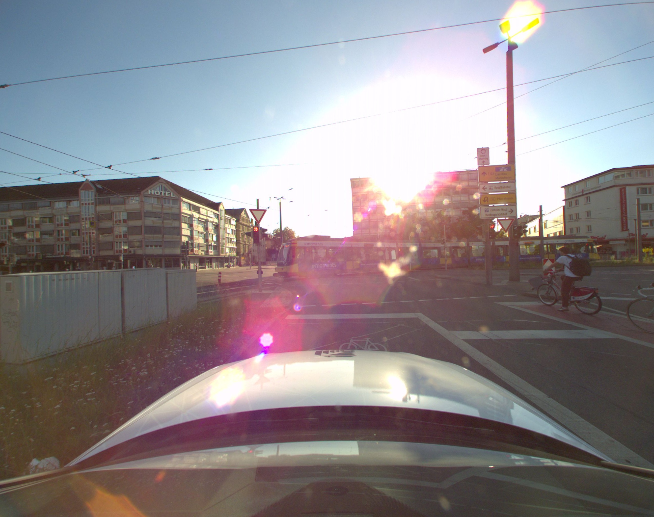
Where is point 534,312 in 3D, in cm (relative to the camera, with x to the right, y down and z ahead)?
(544, 146, 657)

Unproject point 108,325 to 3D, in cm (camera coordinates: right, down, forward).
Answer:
(-353, 106, 388)

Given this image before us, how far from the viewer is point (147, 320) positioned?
4531 millimetres

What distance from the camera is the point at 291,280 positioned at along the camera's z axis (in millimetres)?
18635

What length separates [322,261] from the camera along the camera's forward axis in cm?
2004

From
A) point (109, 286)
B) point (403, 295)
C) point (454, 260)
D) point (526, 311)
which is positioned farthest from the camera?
point (454, 260)

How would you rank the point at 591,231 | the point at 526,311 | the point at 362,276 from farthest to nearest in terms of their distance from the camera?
the point at 591,231 → the point at 362,276 → the point at 526,311

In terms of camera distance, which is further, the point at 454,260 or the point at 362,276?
the point at 454,260

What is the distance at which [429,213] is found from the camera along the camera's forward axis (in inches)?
2109

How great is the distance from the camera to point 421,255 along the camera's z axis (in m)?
26.7

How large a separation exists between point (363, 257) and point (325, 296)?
13255 mm

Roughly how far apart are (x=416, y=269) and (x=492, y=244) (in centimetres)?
976

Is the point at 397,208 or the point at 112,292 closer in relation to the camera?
the point at 112,292

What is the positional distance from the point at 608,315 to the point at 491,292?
12.9ft

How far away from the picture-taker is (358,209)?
181ft

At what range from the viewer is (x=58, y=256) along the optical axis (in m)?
50.4

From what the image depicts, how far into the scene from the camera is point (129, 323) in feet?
13.8

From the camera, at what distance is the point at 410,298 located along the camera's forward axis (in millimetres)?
9248

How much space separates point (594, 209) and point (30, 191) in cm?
12093

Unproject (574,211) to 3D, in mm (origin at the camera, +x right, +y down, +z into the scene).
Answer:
(50881, -9366, 51174)

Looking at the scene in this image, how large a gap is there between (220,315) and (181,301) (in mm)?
895

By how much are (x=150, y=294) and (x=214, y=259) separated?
232 feet

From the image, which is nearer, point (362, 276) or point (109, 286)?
point (109, 286)
